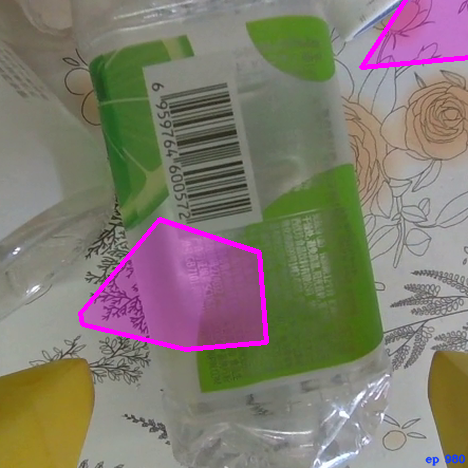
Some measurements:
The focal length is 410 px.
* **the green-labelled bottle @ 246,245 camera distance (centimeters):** 8.1
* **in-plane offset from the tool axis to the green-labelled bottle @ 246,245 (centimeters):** 0.2 left, then 3.3 up
